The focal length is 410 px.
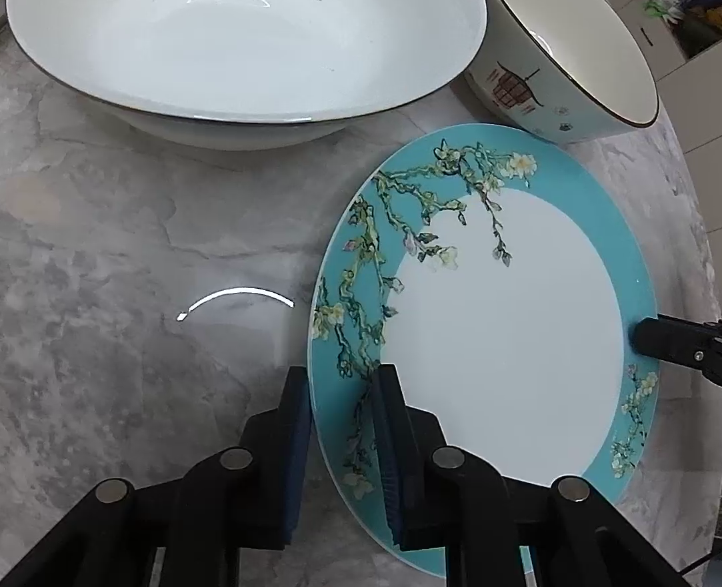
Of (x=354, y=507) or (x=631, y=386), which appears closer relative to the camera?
(x=354, y=507)

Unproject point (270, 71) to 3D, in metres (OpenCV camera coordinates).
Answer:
(-0.035, -0.086, 0.141)

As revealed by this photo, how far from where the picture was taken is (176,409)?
12.1cm

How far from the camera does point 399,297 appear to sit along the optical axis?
14.3cm

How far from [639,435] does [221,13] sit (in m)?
0.287

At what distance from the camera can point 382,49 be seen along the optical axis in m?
0.149

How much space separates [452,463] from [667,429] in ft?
0.805

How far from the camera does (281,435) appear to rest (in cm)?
8.9

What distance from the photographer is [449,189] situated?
0.157m

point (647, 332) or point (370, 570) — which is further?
point (647, 332)

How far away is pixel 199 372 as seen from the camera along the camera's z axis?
0.412 feet

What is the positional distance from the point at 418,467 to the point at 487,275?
102 millimetres

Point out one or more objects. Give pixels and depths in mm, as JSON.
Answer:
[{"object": "plate", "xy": [514, 328], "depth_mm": 163}]

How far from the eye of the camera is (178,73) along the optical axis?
0.421 feet

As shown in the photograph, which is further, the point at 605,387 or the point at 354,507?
the point at 605,387

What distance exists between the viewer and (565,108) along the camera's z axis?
0.151 meters

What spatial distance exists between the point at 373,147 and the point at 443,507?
134mm

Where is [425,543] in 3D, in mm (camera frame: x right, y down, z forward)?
(13, 48, 68)
